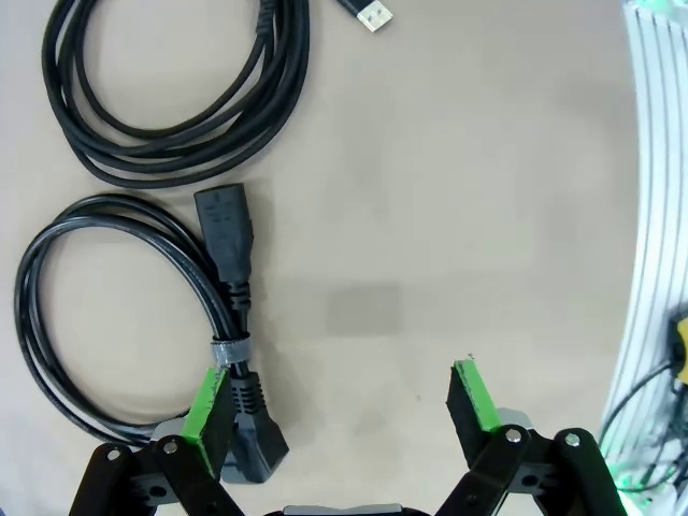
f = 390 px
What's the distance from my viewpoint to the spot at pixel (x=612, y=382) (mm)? 215 mm
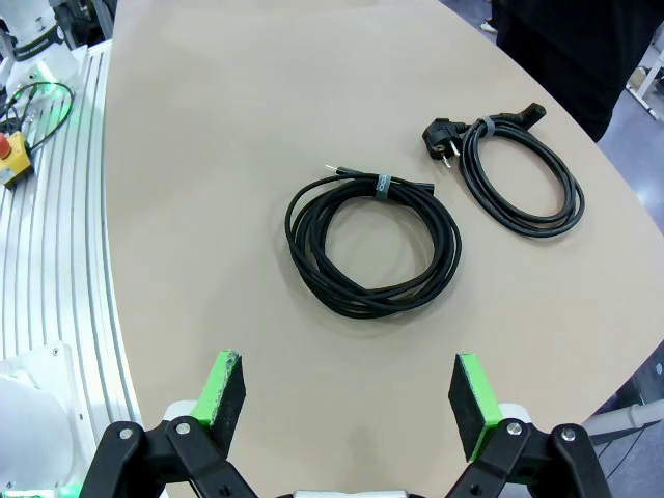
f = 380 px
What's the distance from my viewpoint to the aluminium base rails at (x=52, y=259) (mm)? 458 mm
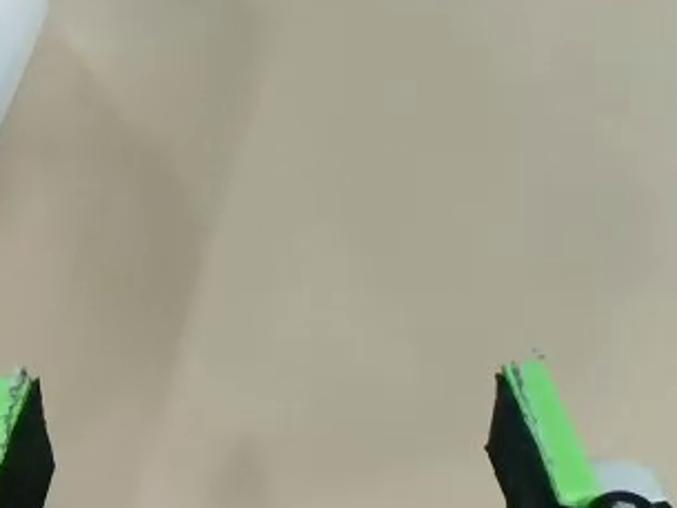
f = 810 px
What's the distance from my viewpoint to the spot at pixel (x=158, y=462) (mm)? 293 mm
